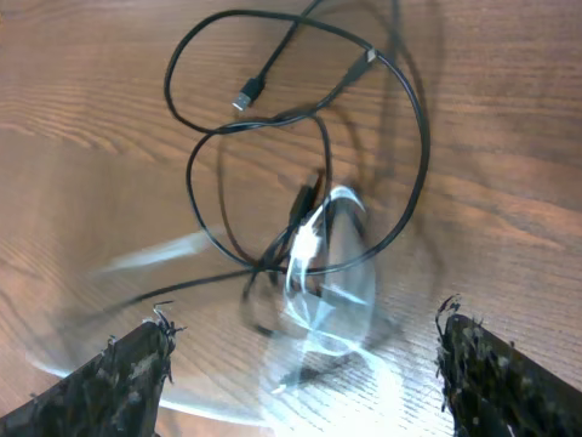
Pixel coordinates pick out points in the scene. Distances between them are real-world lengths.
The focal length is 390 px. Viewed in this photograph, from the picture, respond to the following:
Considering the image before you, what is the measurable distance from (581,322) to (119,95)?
1.678 ft

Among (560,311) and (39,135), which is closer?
(560,311)

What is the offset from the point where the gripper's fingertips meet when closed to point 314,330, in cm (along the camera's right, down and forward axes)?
(1.8, 5.0, 20.2)

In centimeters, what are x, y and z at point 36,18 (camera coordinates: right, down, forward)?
(-43.1, -33.9, 66.2)

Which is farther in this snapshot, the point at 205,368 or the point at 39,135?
the point at 39,135

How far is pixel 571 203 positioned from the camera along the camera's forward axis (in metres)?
0.225

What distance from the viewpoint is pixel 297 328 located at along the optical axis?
1.001 feet

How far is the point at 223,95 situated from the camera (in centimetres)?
39.2

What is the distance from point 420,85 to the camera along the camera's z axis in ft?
0.937

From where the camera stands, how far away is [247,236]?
0.346 meters

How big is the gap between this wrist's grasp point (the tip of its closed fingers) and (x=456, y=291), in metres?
0.188

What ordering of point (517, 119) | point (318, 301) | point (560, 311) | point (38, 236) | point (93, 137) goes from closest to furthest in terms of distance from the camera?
point (560, 311)
point (517, 119)
point (318, 301)
point (93, 137)
point (38, 236)

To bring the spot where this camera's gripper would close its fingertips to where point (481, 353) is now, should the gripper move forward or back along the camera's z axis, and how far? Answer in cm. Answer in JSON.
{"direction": "back", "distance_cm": 2.0}

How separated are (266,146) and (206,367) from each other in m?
0.202

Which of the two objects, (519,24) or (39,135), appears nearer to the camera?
(519,24)

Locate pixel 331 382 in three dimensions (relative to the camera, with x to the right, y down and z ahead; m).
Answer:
(0.029, 0.118, 0.284)

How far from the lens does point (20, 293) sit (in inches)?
21.20

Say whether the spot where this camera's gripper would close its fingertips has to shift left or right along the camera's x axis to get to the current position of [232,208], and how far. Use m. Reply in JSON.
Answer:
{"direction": "left", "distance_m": 0.054}

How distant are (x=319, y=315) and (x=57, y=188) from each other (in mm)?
425

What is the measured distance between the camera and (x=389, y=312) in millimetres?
270

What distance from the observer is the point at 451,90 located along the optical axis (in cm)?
27.3

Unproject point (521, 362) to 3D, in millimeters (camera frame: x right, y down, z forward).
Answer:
(40, 25, 68)

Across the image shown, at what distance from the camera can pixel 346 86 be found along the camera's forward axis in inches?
12.54

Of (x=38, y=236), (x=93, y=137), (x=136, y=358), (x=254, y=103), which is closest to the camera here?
(x=136, y=358)

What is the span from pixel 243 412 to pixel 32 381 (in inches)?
13.13

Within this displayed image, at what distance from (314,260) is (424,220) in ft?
0.291

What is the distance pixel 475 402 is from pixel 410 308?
20.0 cm
